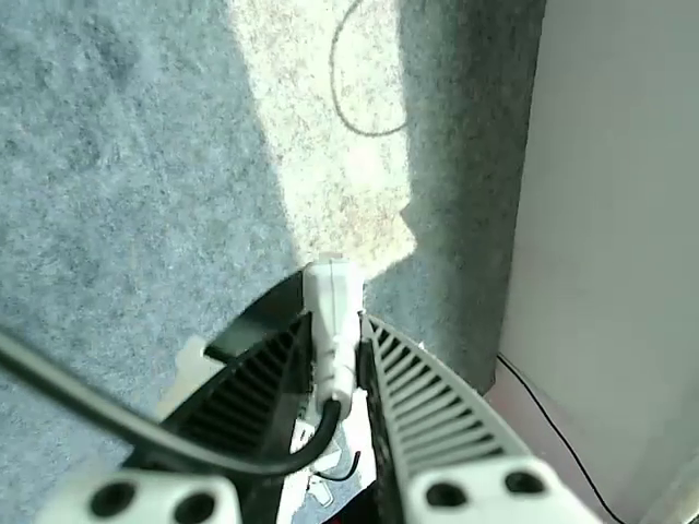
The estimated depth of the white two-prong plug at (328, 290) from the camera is 12.5 cm.
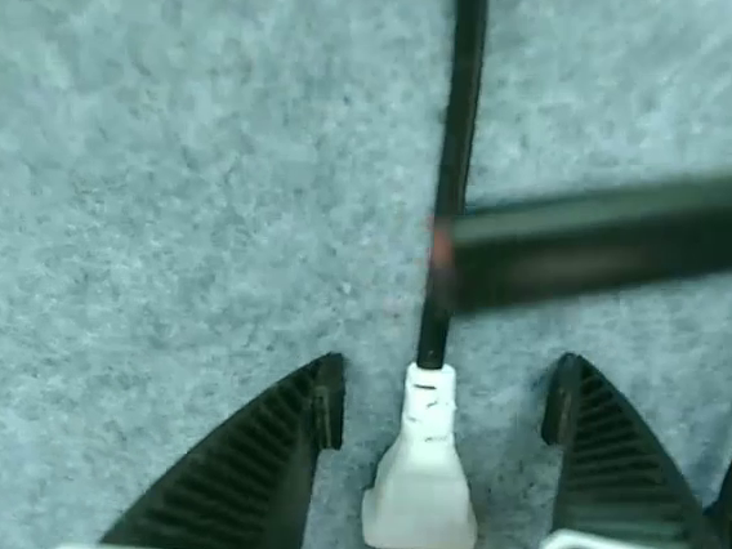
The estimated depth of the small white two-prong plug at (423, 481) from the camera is 13.1 cm.
